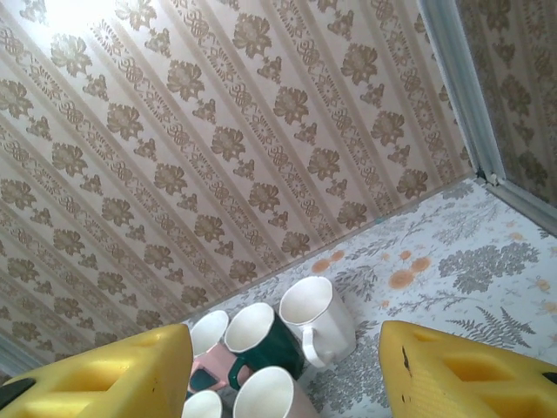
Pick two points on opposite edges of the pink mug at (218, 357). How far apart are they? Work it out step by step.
Real size ≈ 11.6 cm
Edges: (216, 311), (220, 387)
Size in pixels = sqrt((220 - 216)^2 + (387 - 311)^2) = 76 px
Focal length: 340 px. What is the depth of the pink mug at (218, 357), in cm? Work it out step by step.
Depth = focal length * real size / size in pixels = 340 * 11.6 / 76 = 51.9 cm
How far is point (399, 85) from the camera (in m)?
0.626
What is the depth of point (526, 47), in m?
0.433
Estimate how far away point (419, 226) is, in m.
0.631
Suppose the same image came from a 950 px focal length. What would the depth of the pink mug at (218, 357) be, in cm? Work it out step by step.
Depth = focal length * real size / size in pixels = 950 * 11.6 / 76 = 145.0 cm
